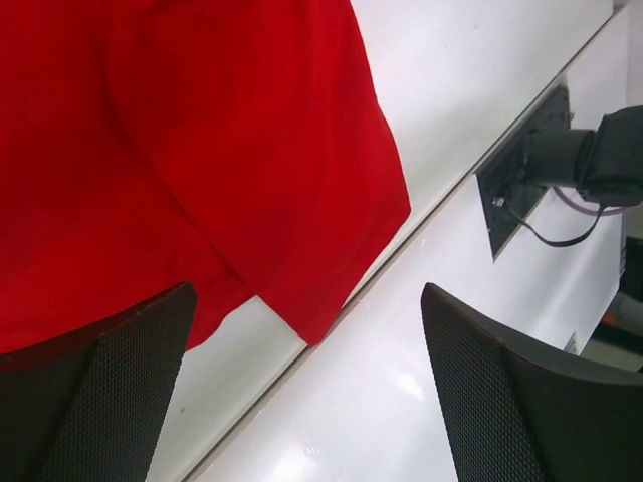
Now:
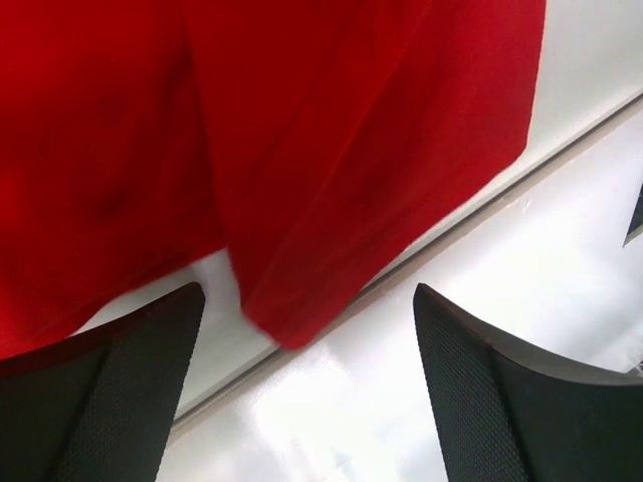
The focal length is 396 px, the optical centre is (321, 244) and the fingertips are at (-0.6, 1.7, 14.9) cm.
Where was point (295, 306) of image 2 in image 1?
[314, 314]
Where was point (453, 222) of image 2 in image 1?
[387, 256]
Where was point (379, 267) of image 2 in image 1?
[353, 286]
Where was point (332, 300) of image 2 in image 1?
[333, 308]
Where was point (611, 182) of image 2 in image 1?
[466, 224]
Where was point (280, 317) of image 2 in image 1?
[307, 323]
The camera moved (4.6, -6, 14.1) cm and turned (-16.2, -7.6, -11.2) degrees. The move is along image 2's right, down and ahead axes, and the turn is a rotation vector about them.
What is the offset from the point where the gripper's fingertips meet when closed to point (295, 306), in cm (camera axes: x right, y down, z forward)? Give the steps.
Same point in image 1: (314, 314)
Lens distortion: small
Corrected for the turn = (314, 314) rotated by (16.2, 7.6, 11.2) degrees = (364, 204)
Shift in y = 204 - 306 = -102 px
Pixels from centre = 204 - 244 = -40 px
Depth = (focal length * move down - pixels from centre * move ahead) / shift = (396 * (-6) - (-40) * 14.1) / (-102) = (-2376 - (-564)) / (-102) = -1812 / (-102) = 17.8 cm
Right of the camera = (x - centre x) * depth / focal length = (295 - 321) * 17.8 / 396 = -1.2 cm
Down from the camera = (y - centre y) * depth / focal length = (306 - 244) * 17.8 / 396 = 2.8 cm
From the fingertips = (right, down, depth) - fingertips = (-1.2, 2.8, 17.8) - (-0.6, 1.7, 14.9) = (-0.6, 1.1, 2.9) cm
Between the fingers? no
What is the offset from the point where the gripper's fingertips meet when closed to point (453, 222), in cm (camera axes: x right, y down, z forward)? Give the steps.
Same point in image 1: (387, 256)
Lens distortion: small
Corrected for the turn = (387, 256) rotated by (16.2, 7.6, 11.2) degrees = (453, 160)
Shift in y = 160 - 222 = -62 px
Pixels from centre = 160 - 244 = -84 px
Depth = (focal length * move down - pixels from centre * move ahead) / shift = (396 * (-6) - (-84) * 14.1) / (-62) = (-2376 - (-1184.4)) / (-62) = -1191.6 / (-62) = 19.2 cm
Right of the camera = (x - centre x) * depth / focal length = (453 - 321) * 19.2 / 396 = 6.4 cm
Down from the camera = (y - centre y) * depth / focal length = (222 - 244) * 19.2 / 396 = -1.1 cm
From the fingertips = (right, down, depth) - fingertips = (6.4, -1.1, 19.2) - (-0.6, 1.7, 14.9) = (7.0, -2.8, 4.3) cm
Between the fingers? no
